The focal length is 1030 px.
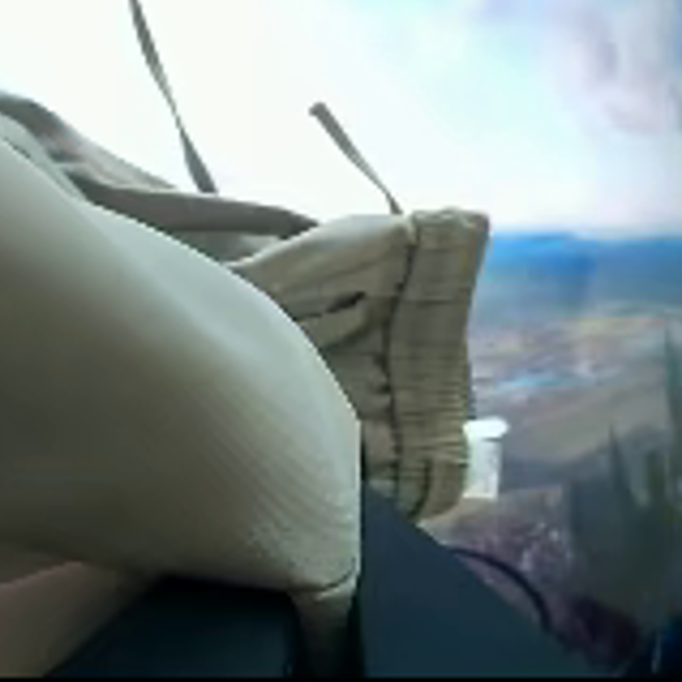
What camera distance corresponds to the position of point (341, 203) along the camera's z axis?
627 millimetres

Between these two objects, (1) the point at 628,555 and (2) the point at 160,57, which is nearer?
(2) the point at 160,57

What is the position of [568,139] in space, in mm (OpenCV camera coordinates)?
(179, -159, 821)

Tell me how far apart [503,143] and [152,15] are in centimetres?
31.1

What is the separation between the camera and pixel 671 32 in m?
0.96

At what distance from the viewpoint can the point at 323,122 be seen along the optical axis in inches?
24.01

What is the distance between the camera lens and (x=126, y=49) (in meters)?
0.53

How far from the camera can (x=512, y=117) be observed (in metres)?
0.77

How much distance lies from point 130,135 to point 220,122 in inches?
2.38

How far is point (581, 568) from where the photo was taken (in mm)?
761

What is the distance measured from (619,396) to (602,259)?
11.0cm

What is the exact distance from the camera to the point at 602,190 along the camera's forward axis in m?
0.85

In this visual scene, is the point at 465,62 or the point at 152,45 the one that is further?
the point at 465,62

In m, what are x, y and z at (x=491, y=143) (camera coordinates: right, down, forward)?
(0.108, -0.142, 0.747)

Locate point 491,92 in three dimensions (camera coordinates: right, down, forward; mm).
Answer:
(109, -181, 755)

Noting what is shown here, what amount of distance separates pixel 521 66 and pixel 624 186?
154 mm

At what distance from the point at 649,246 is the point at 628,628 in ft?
1.04

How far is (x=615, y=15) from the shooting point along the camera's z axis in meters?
0.90

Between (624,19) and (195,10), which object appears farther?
(624,19)

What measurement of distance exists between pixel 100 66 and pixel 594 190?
460 mm

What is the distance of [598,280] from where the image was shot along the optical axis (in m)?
0.83
